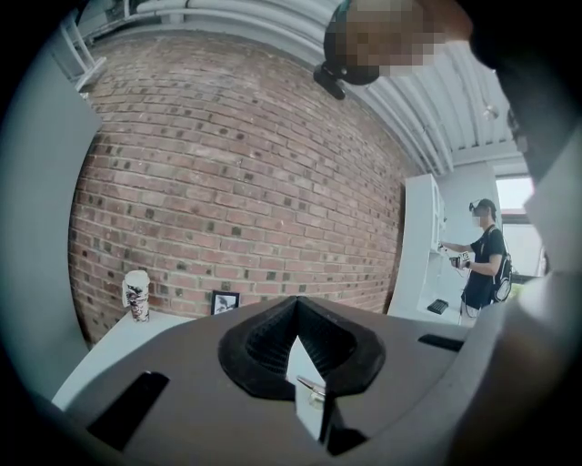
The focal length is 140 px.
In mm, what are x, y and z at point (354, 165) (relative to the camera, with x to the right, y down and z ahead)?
(395, -429, 805)

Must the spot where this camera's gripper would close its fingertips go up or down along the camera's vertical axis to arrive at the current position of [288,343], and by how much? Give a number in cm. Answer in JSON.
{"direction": "down", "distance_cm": 3.5}

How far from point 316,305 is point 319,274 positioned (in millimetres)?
651

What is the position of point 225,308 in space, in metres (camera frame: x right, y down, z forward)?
(-0.273, 0.316, 0.477)

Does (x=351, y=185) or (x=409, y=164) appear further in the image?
(x=409, y=164)

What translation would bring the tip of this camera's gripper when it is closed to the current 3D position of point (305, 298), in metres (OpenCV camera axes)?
(0.001, 0.001, -0.008)

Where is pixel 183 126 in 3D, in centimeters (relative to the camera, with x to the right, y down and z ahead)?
(-46.5, -44.2, 39.9)

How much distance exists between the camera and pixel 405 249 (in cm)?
98.4

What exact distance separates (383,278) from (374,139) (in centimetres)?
116.8

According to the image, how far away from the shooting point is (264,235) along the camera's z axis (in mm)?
574

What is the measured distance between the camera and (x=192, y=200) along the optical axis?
447 millimetres

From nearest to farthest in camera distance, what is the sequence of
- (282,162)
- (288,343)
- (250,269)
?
(288,343) → (250,269) → (282,162)

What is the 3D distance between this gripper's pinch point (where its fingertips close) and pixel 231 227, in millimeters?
484

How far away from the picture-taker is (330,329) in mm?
68

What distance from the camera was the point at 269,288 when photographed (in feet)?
1.94

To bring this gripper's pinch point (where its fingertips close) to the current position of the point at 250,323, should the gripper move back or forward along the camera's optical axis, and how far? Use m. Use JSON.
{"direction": "back", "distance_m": 0.044}

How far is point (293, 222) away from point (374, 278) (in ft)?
2.62

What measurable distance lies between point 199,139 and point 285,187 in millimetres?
425

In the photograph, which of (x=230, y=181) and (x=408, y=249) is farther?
(x=408, y=249)

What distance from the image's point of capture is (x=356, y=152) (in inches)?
32.29

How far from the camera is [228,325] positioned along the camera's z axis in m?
0.06

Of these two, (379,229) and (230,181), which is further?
(379,229)

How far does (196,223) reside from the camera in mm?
459

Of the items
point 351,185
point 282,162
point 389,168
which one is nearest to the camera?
point 282,162

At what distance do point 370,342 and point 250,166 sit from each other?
0.63 metres

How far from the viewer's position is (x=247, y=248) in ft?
1.79
